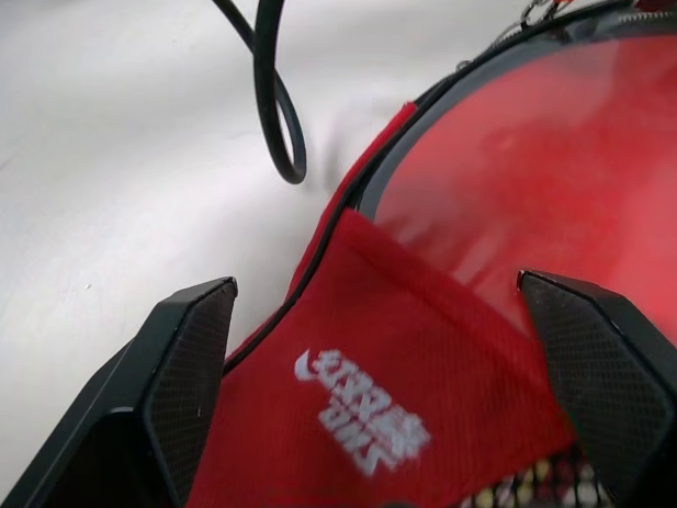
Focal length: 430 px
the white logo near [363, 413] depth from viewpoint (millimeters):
99
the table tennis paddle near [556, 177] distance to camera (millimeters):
122
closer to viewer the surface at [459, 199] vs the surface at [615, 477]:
surface at [615, 477]
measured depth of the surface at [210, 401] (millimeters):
82
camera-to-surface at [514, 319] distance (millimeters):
105
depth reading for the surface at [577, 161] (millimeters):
123
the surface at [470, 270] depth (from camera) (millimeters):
115
